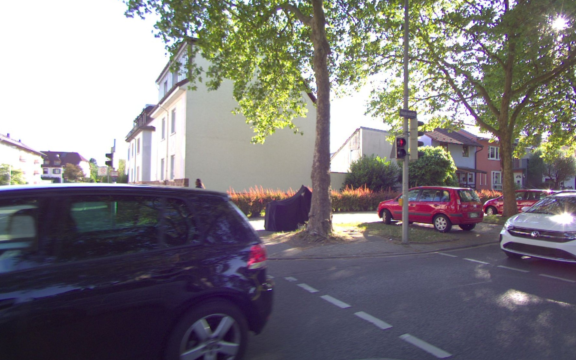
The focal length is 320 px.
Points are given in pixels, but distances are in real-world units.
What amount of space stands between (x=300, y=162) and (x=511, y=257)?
17.5 meters

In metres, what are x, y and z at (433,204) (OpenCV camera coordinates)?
(5.02, 0.80, 10.81)

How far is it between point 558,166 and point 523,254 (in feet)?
106

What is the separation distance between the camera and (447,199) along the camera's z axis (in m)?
10.4

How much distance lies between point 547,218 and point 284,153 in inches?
695

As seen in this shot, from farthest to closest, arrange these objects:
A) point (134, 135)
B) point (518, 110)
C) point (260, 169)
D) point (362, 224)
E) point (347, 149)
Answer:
point (134, 135) > point (347, 149) > point (260, 169) > point (518, 110) > point (362, 224)

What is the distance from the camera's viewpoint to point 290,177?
23.0 metres

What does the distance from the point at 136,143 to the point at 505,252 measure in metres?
36.9

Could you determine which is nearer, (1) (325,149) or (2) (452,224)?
(1) (325,149)

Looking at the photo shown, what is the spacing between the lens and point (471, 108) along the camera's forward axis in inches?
556

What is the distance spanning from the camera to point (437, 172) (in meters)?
25.6

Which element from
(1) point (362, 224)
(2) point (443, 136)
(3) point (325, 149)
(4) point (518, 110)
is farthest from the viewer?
(2) point (443, 136)

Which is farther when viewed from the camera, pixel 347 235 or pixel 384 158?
pixel 384 158

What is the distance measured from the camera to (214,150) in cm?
1996

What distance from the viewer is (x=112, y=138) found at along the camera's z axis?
12113mm

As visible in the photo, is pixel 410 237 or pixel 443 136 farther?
pixel 443 136

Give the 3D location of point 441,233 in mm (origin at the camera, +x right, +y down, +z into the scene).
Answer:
(4576, 1520, 9304)

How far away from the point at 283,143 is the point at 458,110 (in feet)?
36.8

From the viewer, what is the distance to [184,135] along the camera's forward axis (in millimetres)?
18996

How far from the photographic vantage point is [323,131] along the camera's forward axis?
9512 millimetres

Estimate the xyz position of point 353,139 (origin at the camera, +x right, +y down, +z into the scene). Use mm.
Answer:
(5732, -3364, 27537)

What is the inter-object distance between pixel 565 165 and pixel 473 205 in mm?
29312

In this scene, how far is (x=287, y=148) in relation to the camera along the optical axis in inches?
900
